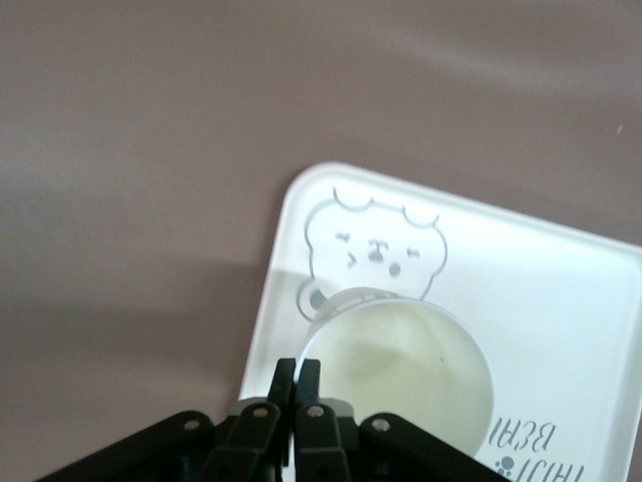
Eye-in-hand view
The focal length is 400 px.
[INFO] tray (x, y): [564, 274]
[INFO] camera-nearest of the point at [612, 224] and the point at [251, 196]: the point at [251, 196]
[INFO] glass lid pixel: not in frame
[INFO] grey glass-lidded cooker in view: no
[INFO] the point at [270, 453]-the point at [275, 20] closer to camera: the point at [270, 453]
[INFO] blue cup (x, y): blue cup not found
